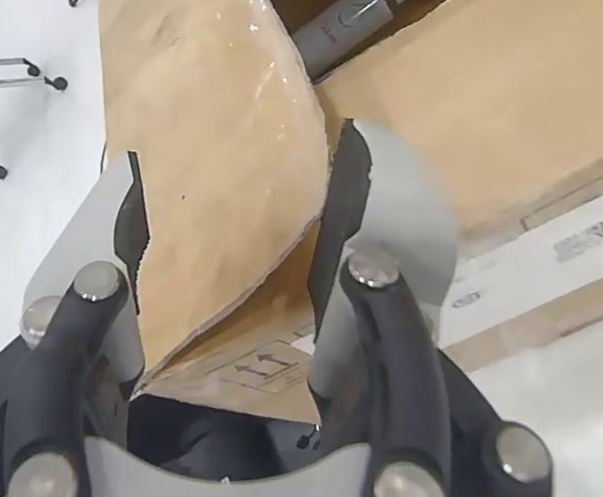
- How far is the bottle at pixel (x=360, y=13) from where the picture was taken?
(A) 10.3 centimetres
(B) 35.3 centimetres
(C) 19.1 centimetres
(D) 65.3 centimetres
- (B)
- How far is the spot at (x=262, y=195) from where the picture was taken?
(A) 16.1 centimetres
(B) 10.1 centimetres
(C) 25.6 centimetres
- (A)
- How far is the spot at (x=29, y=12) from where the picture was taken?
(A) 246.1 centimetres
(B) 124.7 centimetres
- (A)
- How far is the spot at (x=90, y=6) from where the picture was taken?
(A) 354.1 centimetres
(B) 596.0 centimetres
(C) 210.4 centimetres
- (C)
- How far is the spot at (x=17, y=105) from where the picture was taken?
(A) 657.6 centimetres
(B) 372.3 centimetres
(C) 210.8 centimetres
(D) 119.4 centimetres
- (C)
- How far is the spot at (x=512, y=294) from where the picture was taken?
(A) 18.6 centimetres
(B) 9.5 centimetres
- (A)
